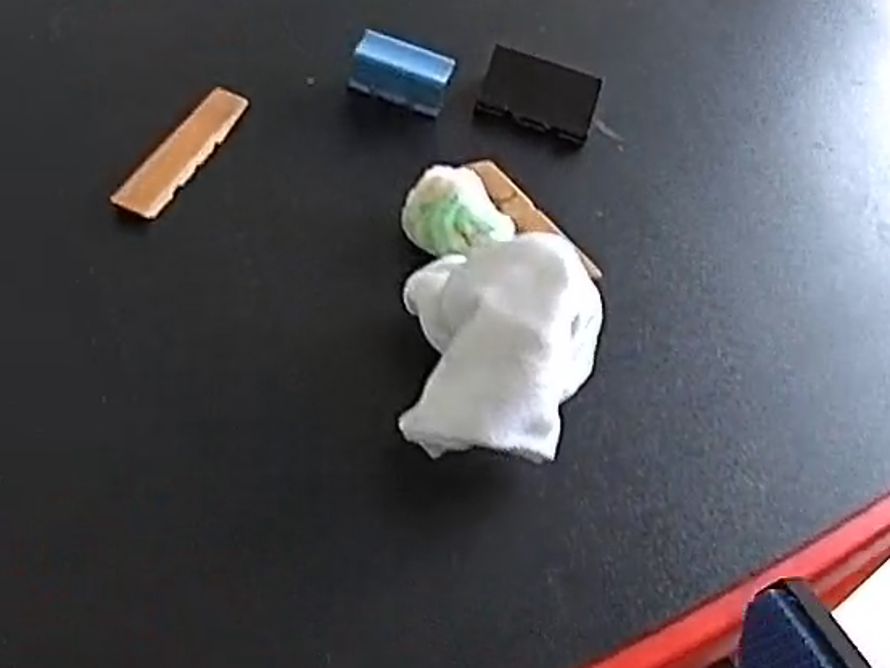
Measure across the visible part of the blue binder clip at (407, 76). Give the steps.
Real size: about 3.3 cm
Opposite edges: (351, 57), (449, 90)
Apparent size = sqrt((449 - 351)^2 + (90 - 57)^2) = 103 px
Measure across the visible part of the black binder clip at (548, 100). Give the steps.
Real size: about 4.0 cm
Opposite edges: (483, 79), (594, 116)
Apparent size = sqrt((594 - 483)^2 + (116 - 79)^2) = 117 px
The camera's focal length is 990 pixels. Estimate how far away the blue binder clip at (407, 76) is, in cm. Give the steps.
Depth = focal length * real size / apparent size = 990 * 3.3 / 103 = 31.7 cm
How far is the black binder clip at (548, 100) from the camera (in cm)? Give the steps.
Depth = focal length * real size / apparent size = 990 * 4.0 / 117 = 33.8 cm
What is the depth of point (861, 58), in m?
0.405
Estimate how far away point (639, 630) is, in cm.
22.5
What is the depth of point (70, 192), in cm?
28.1
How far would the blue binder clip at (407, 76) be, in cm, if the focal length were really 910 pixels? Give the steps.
Depth = focal length * real size / apparent size = 910 * 3.3 / 103 = 29.2 cm
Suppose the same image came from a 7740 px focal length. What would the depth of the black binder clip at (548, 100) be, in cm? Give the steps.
Depth = focal length * real size / apparent size = 7740 * 4.0 / 117 = 264.6 cm
